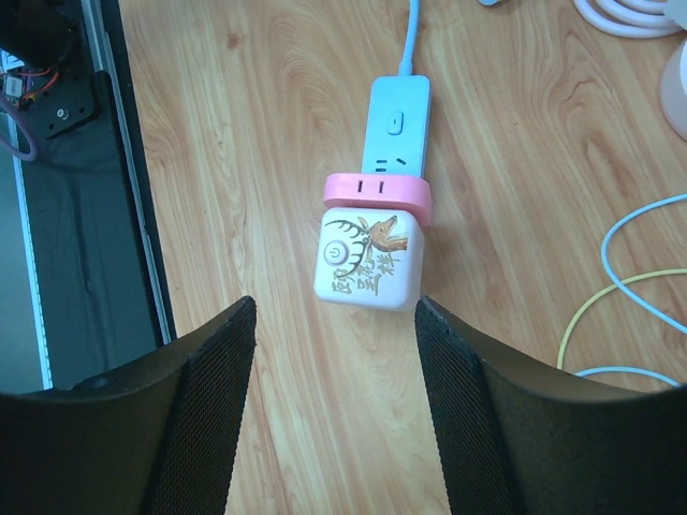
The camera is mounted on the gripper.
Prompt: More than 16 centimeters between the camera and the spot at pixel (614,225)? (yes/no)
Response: yes

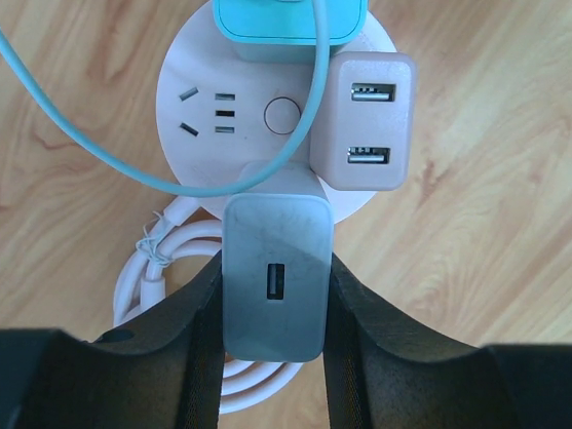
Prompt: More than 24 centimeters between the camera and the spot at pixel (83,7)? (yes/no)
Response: no

